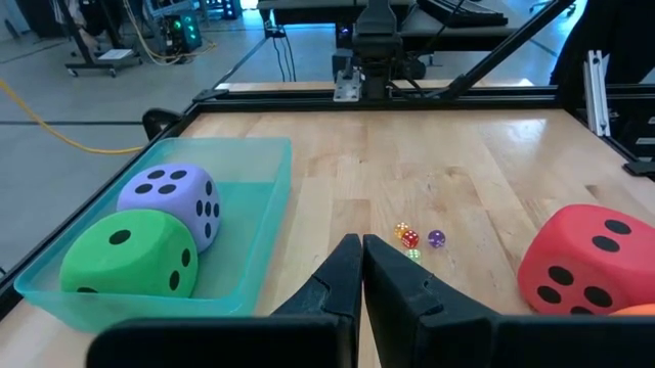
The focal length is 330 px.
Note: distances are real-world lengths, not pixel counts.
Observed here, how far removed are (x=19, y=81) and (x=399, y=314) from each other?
201.93 inches

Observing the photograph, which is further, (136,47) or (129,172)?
(136,47)

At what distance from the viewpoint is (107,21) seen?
3.839 meters

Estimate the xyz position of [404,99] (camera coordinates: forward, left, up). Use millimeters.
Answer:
(639, -144, 170)

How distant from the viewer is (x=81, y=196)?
186.9cm

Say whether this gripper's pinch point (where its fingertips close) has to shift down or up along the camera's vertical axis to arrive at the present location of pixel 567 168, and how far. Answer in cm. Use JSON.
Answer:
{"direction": "up", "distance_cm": 4.6}

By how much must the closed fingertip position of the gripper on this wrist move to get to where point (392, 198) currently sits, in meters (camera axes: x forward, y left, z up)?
(0.316, -0.070, 0.004)

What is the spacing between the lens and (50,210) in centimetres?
177.6

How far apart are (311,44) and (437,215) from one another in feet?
13.067

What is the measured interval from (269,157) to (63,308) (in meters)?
0.270

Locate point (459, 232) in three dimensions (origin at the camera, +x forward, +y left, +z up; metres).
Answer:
(0.371, -0.144, -0.051)

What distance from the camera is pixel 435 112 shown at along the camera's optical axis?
2.057ft

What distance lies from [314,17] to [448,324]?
108.5 centimetres

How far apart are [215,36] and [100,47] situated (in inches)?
61.70

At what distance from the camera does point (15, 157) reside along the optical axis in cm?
227.6

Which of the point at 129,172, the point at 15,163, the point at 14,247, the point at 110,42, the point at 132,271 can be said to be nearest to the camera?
the point at 132,271

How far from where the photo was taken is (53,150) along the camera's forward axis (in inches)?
91.99

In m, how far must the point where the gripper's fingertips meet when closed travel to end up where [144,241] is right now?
0.227

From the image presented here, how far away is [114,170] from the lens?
2.079 m

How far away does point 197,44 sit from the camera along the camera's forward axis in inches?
175.73

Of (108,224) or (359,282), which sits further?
(108,224)

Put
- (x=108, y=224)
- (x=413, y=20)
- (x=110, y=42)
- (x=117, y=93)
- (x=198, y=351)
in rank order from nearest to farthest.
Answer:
(x=198, y=351) → (x=108, y=224) → (x=413, y=20) → (x=117, y=93) → (x=110, y=42)

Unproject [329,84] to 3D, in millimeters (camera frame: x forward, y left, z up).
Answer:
(756, 3, 235)

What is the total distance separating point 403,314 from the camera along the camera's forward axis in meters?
0.067

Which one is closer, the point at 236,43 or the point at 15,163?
the point at 15,163

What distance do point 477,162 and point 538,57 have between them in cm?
357.4

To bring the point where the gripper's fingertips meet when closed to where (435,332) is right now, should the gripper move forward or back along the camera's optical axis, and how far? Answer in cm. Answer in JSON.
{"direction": "back", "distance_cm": 5.7}
